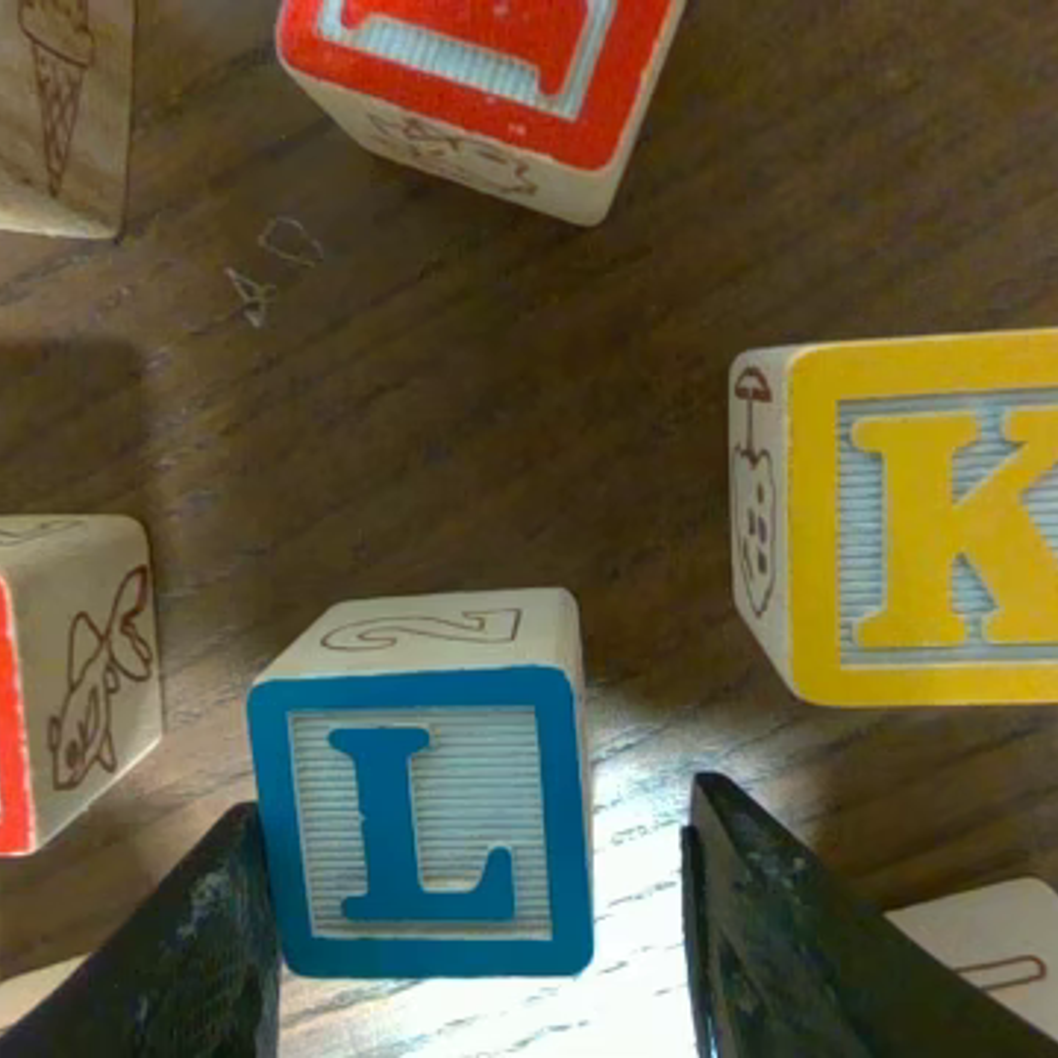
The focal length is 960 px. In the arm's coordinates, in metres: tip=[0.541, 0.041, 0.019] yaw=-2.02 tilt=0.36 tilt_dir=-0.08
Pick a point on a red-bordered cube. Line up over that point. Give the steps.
Red-bordered cube: pixel (486, 89)
Going straight down, the gripper lands at: (452, 874)
Gap right in the picture: about 0.005 m
Gap up in the picture: about 0.071 m
Picture right, in the arm's axes = (cos(yaw), sin(yaw)) = (cos(-2.02), sin(-2.02)) = (-0.434, -0.901)
Picture up, in the arm's axes = (-sin(yaw), cos(yaw)) = (0.901, -0.434)
Move = gap right * picture right + gap up * picture up = 0.005 * (-0.434, -0.901) + 0.071 * (0.901, -0.434) = (0.062, -0.035) m
Goal = tip + move = (0.541, 0.041) + (0.062, -0.035) = (0.603, 0.006) m
Length of the move = sqrt(0.062^2 + (-0.035)^2) = 0.071 m
Already lined up (within 0.02 m)? 0.071 >= 0.02, so no
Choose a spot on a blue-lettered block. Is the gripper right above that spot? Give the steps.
Blue-lettered block: pixel (415, 706)
Going straight down, the gripper lands at: (452, 874)
Gap right in the picture: about -0.002 m
Gap up in the picture: about 0.019 m
Picture right, in the arm's axes = (cos(yaw), sin(yaw)) = (cos(-2.02), sin(-2.02)) = (-0.434, -0.901)
Picture up, in the arm's axes = (-sin(yaw), cos(yaw)) = (0.901, -0.434)
Move = gap right * picture right + gap up * picture up = -0.002 * (-0.434, -0.901) + 0.019 * (0.901, -0.434) = (0.018, -0.006) m
Goal = tip + move = (0.541, 0.041) + (0.018, -0.006) = (0.559, 0.035) m
Length of the move = sqrt(0.018^2 + (-0.006)^2) = 0.019 m
Lined up (within 0.02 m)? 0.019 < 0.02, so yes
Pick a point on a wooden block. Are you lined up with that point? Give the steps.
Wooden block: pixel (956, 465)
Going straight down, the gripper lands at: (452, 874)
Gap right in the picture: about 0.042 m
Gap up in the picture: about 0.041 m
Picture right, in the arm's axes = (cos(yaw), sin(yaw)) = (cos(-2.02), sin(-2.02)) = (-0.434, -0.901)
Picture up, in the arm's axes = (-sin(yaw), cos(yaw)) = (0.901, -0.434)
Move = gap right * picture right + gap up * picture up = 0.042 * (-0.434, -0.901) + 0.041 * (0.901, -0.434) = (0.019, -0.056) m
Goal = tip + move = (0.541, 0.041) + (0.019, -0.056) = (0.560, -0.015) m
Length of the move = sqrt(0.019^2 + (-0.056)^2) = 0.059 m
Lined up (within 0.02 m)? 0.059 >= 0.02, so no
